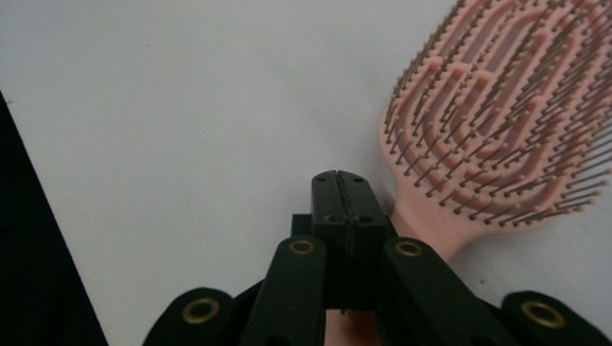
proximity winner the surface at <158, 130> vs the surface at <166, 300>: The surface at <166, 300>.
closer: the surface at <225, 104> or the pink hairbrush at <497, 121>: The pink hairbrush at <497, 121>.
the surface at <181, 130> range from camera: 14.1 cm.
estimated depth of the surface at <117, 116>: 14.7 cm.
the surface at <166, 300> / the pink hairbrush at <497, 121> distance: 14.0 cm.
the surface at <414, 144> → the surface at <117, 116> length: 13.4 cm.
